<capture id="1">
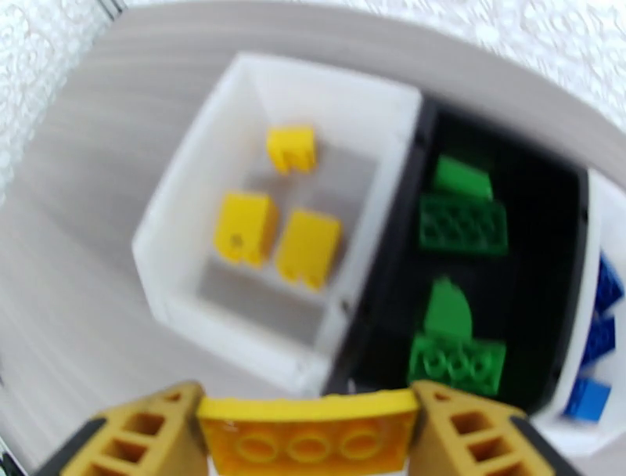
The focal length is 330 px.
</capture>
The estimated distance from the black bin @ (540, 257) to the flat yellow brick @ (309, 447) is 18 cm.
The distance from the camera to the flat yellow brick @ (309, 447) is 8 cm.
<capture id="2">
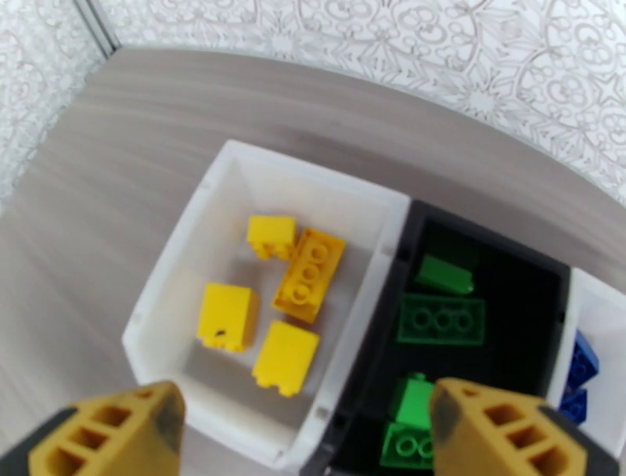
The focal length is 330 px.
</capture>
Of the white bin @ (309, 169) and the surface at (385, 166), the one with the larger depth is the surface at (385, 166).
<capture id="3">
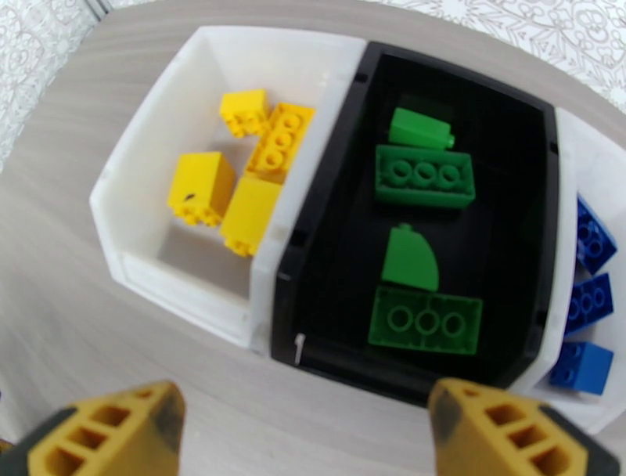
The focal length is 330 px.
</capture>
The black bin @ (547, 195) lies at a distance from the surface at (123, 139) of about 23 cm.
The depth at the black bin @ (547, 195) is 13 cm.
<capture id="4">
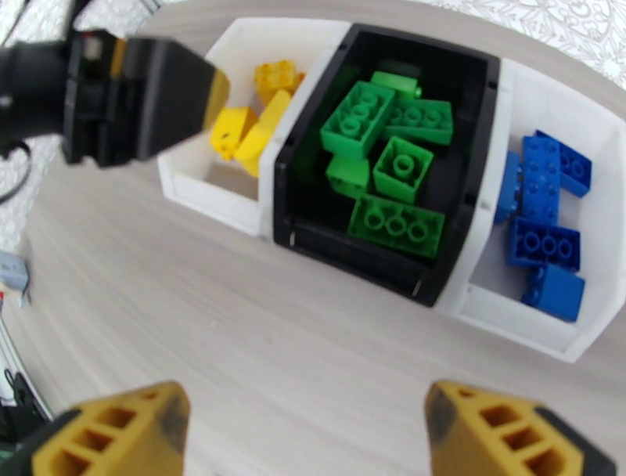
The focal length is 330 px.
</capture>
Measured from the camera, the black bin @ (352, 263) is 21 cm away.
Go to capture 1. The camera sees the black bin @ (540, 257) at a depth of 17 cm.
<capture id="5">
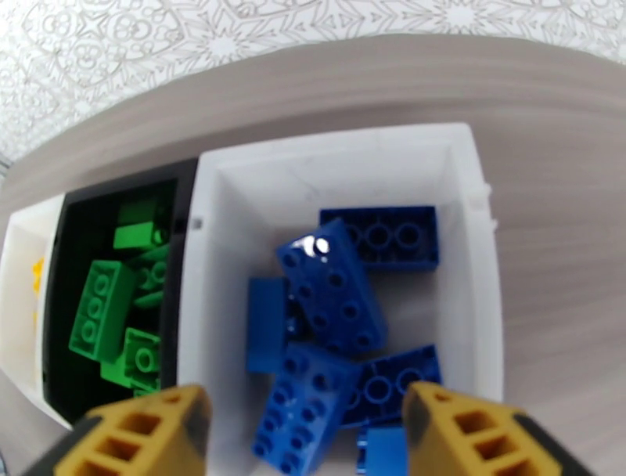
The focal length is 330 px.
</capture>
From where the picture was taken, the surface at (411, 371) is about 14 cm away.
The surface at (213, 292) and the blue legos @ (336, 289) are 5 cm apart.
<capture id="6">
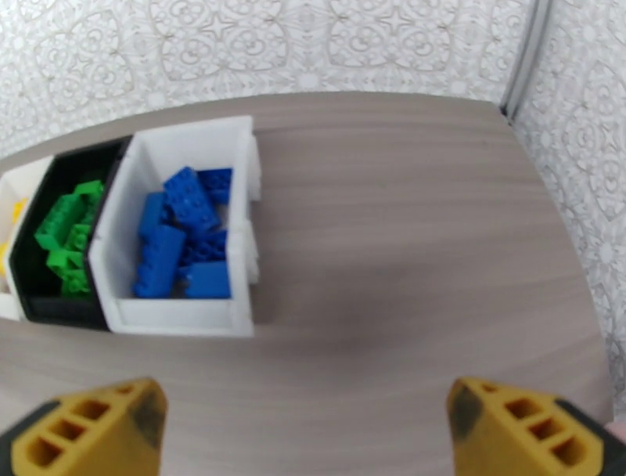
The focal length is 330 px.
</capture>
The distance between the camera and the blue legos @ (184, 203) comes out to 28 cm.
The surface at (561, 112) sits 35 cm from the camera.
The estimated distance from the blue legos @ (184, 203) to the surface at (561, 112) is 53 cm.
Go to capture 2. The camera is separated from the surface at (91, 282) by 26 cm.
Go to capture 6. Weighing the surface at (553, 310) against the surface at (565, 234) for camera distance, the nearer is the surface at (553, 310).
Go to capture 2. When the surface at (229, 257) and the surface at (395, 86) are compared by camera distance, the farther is the surface at (395, 86).
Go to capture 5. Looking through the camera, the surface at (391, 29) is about 26 cm away.
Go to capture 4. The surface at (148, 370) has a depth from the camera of 27 cm.
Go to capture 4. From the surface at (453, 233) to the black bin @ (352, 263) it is 7 cm.
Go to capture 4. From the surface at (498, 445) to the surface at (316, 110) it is 20 cm.
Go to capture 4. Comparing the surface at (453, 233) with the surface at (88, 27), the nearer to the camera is the surface at (453, 233).
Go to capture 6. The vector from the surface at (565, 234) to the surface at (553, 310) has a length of 11 cm.
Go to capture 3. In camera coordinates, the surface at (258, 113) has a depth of 21 cm.
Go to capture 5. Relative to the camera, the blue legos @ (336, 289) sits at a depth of 15 cm.
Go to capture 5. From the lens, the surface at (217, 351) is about 13 cm away.
